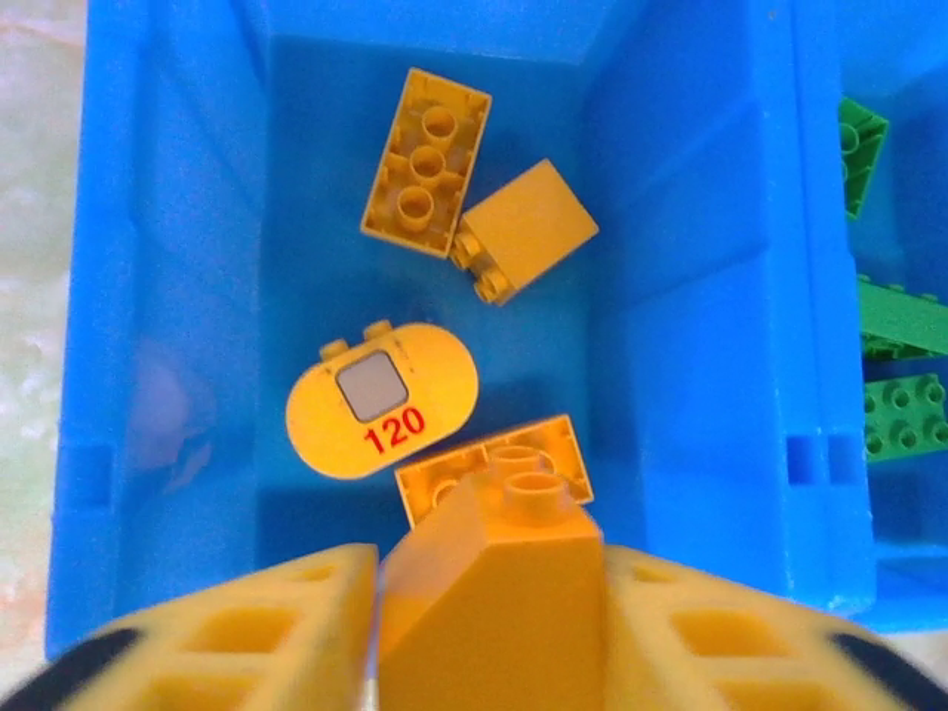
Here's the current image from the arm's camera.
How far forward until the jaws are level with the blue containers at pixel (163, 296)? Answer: 4.4 cm
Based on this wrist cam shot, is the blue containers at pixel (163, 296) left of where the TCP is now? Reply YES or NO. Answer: YES
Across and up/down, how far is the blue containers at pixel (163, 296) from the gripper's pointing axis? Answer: Left 6.8 cm, then up 2.3 cm
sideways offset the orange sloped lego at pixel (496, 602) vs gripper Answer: Right 0.2 cm
